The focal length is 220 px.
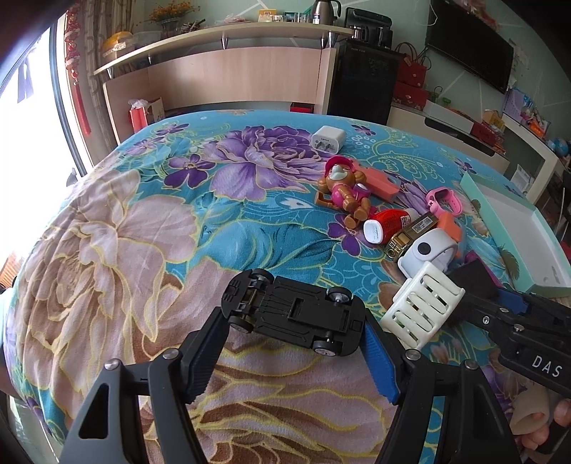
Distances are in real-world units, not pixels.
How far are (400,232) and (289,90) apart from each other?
4.562 ft

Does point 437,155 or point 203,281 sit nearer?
point 203,281

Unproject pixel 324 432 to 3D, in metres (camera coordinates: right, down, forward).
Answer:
(0.020, 0.101, 0.091)

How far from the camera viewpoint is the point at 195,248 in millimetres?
162

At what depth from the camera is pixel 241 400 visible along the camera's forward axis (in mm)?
102

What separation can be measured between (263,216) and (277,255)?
0.045 metres

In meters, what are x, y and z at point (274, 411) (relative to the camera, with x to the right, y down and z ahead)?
(-0.009, 0.089, 0.099)

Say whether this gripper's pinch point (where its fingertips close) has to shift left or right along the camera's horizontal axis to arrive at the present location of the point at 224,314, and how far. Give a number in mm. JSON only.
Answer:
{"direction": "left", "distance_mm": 32}

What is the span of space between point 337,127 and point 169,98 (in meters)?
1.483

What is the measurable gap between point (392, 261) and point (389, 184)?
9.6 centimetres

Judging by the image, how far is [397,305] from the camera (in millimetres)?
110

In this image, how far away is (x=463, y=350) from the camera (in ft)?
0.385

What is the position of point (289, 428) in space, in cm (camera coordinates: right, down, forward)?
(0.0, 9.8, 9.3)

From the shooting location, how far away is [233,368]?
0.112 meters

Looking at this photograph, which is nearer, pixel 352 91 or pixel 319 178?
pixel 319 178

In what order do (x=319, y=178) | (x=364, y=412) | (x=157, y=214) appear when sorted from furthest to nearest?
(x=319, y=178), (x=157, y=214), (x=364, y=412)

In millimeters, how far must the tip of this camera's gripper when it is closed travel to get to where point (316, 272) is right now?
38

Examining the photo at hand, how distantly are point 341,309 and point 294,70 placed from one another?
1452 millimetres

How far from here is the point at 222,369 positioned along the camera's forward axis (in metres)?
0.112

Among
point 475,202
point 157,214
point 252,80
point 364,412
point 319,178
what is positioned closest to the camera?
point 364,412

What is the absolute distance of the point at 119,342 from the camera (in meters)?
0.110

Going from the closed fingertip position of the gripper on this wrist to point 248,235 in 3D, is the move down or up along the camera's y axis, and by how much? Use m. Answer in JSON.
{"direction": "up", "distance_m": 0.048}

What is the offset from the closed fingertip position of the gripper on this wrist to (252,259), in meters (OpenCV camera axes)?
(-0.027, -0.029, 0.028)

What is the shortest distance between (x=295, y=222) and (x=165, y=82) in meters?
1.653

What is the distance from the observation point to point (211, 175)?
229 mm

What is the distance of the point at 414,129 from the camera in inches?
42.76

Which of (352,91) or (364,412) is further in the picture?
(352,91)
